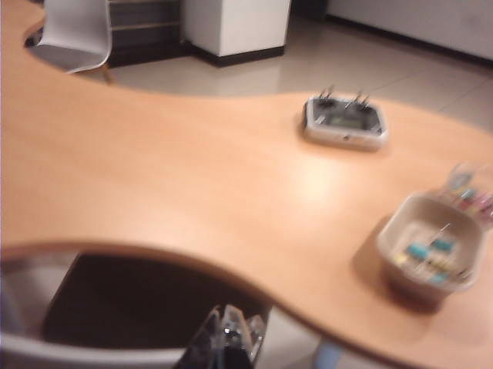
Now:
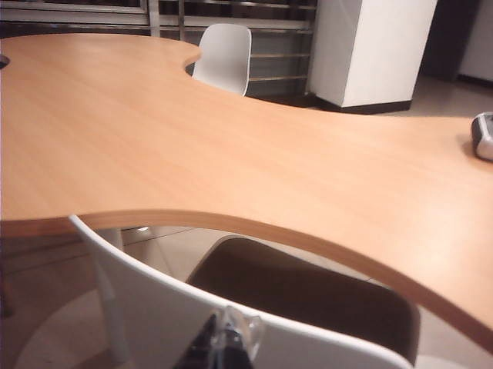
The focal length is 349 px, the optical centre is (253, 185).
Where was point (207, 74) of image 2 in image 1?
[62, 30]
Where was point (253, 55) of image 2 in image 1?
[114, 2]
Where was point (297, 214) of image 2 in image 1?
[145, 231]
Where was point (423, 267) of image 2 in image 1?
[244, 264]
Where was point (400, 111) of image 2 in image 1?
[275, 57]
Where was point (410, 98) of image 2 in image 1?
[283, 42]
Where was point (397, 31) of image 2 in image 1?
out of view
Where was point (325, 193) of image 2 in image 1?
[173, 202]
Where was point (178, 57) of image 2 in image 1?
[17, 26]
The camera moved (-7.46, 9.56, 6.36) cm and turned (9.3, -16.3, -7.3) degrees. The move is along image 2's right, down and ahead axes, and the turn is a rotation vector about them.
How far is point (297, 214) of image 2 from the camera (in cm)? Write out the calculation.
Match in image 1: (145, 231)
Lens distortion: small
Corrected for the turn = (145, 231) rotated by (-9.3, 16.3, 7.3) degrees = (237, 279)
Disparity in y = 279 − 214 = 65 px
Pixels from centre = 279 − 185 = 94 px
Depth = (focal length × move down − pixels from centre × move ahead) / disparity = (349 × 9.56 − 94 × 6.36) / 65 = (3336.44 − 597.84) / 65 = 2738.6 / 65 = 42.1 cm
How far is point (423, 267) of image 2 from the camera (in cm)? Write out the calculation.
Match in image 1: (244, 264)
Lens distortion: small
Corrected for the turn = (244, 264) rotated by (-9.3, 16.3, 7.3) degrees = (333, 335)
Disparity in x = 333 − 423 = -90 px
Pixels from centre = 333 − 253 = 80 px
Depth = (focal length × move right − pixels from centre × move ahead) / disparity = (349 × (-7.46) − 80 × 6.36) / (-90) = (-2603.54 − 508.8) / (-90) = -3112.34 / (-90) = 34.6 cm
